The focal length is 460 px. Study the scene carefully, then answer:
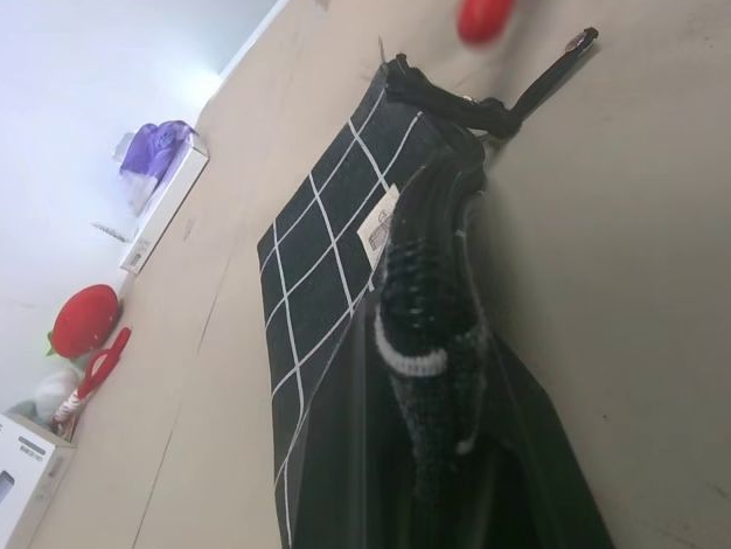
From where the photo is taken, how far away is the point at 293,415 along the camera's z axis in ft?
0.52

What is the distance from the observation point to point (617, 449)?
0.271 feet

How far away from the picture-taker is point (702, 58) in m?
0.10

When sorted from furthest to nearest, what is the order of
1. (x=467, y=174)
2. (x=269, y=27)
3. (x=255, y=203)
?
(x=269, y=27) → (x=255, y=203) → (x=467, y=174)

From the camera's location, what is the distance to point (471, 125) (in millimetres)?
140

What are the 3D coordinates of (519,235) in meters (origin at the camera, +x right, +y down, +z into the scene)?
(0.041, -0.011, 0.124)

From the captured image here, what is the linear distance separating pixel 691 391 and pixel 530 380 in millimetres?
28

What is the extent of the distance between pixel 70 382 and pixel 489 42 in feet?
1.75

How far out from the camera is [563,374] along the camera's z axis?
97 millimetres

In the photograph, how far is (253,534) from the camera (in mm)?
156

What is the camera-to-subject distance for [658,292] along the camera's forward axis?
89 mm

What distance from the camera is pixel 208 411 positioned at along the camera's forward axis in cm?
23.1

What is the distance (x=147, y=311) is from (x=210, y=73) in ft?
1.91

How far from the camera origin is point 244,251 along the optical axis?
0.30m

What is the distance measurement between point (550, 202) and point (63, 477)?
1.563 feet

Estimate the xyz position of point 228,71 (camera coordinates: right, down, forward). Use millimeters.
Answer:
(-238, -352, 791)

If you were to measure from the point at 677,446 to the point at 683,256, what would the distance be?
3.6cm

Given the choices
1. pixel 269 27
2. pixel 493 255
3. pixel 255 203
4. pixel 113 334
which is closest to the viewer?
pixel 493 255

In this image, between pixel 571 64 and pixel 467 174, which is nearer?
pixel 467 174

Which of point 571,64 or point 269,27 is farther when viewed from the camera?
point 269,27

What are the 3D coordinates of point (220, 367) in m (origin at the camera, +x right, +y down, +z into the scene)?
(-0.078, 0.050, 0.244)

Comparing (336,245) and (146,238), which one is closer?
(336,245)

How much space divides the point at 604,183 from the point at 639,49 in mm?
42
